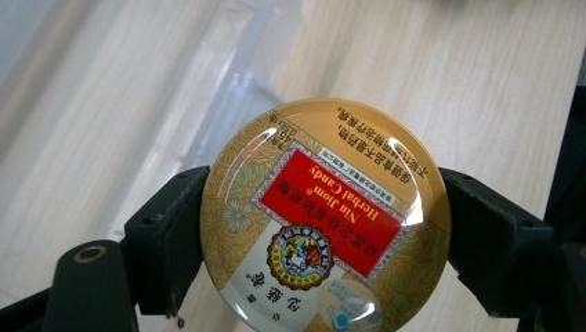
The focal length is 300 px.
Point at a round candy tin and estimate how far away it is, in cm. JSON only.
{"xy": [326, 208], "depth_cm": 7.9}
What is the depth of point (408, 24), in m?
0.258
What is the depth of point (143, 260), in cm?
6.6
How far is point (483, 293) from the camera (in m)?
0.075
